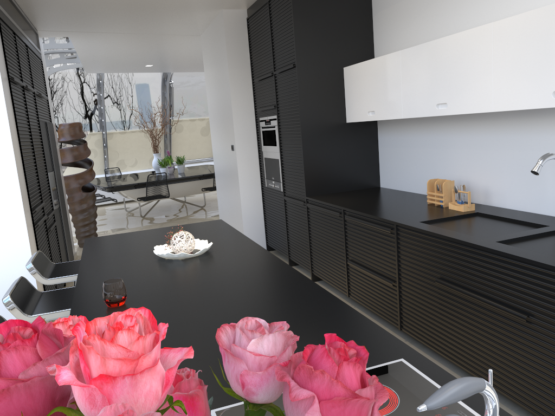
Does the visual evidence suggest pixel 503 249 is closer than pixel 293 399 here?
No

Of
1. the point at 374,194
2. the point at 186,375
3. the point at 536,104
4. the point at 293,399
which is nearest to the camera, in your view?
the point at 293,399

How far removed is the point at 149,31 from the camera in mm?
6330

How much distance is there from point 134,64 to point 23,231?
612 centimetres

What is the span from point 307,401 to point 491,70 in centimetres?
301

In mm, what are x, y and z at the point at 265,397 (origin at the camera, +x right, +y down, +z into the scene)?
(-8, 122, 310)

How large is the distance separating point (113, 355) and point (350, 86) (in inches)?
176

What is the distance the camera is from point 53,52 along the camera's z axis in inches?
353

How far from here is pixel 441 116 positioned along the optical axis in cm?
383

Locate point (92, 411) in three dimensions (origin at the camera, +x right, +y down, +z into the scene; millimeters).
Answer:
(-87, 96, 226)

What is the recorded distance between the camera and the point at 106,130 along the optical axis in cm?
1121

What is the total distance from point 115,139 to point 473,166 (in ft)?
32.1

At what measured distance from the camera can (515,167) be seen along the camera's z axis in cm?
321

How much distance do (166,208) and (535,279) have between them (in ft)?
29.2

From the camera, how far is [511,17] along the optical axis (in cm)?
267

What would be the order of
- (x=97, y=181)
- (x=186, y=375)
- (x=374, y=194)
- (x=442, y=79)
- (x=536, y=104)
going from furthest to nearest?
1. (x=97, y=181)
2. (x=374, y=194)
3. (x=442, y=79)
4. (x=536, y=104)
5. (x=186, y=375)

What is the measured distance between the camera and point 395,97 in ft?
12.5

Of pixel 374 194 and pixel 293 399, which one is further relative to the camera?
pixel 374 194

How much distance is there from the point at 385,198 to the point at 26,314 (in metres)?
2.87

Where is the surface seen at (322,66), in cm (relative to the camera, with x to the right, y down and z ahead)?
(42, -131, 447)

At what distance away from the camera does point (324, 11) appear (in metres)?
4.41

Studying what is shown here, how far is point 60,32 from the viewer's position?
5976 millimetres

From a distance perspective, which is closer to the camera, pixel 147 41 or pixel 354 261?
pixel 354 261
